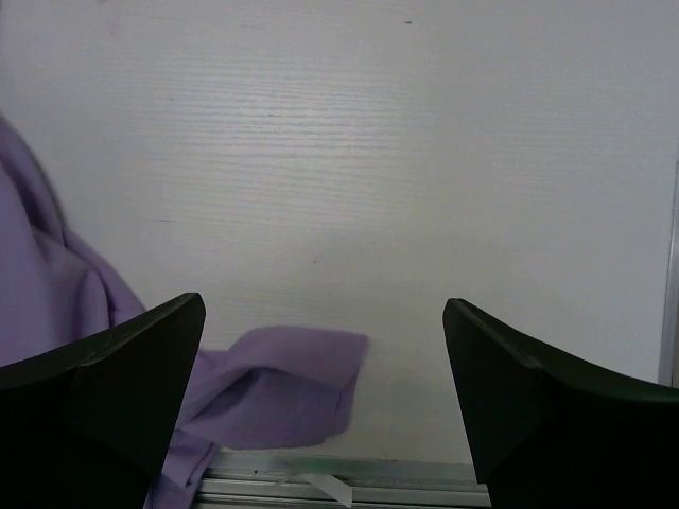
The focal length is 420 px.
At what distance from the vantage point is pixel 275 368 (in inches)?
10.92

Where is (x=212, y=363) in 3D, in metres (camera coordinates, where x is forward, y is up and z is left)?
(0.275, -0.068, 0.084)

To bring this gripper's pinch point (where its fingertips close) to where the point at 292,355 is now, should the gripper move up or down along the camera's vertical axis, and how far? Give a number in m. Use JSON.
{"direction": "down", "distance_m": 0.047}

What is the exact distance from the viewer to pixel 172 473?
0.286 meters

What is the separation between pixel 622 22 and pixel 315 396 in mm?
324

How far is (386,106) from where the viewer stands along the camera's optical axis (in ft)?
0.893

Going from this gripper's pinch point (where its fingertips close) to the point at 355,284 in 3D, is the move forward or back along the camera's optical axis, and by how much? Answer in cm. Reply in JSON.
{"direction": "forward", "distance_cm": 12.9}

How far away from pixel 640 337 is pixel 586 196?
10.5 centimetres

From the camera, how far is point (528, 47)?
0.895 feet

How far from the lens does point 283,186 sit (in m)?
0.274

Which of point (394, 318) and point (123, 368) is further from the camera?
point (394, 318)

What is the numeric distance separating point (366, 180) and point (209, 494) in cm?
24.3

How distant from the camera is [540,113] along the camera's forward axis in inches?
10.79

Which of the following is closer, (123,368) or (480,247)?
(123,368)

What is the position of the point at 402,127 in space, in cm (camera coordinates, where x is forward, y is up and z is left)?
(27.3, 8.8, -4.1)

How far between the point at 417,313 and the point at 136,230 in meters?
0.196

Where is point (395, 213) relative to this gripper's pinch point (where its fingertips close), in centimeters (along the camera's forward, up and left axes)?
(12.7, 4.8, -4.3)

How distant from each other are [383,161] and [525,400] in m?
0.212

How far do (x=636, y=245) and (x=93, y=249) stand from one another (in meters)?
0.366

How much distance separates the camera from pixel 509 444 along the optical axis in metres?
0.093

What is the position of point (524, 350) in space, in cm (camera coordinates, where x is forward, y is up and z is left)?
(9.4, -2.0, -4.2)

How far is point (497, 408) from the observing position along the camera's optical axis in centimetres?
10.0

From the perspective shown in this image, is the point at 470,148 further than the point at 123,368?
Yes

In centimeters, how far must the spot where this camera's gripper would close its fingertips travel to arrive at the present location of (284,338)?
13.9

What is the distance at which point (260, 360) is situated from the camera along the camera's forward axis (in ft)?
0.912
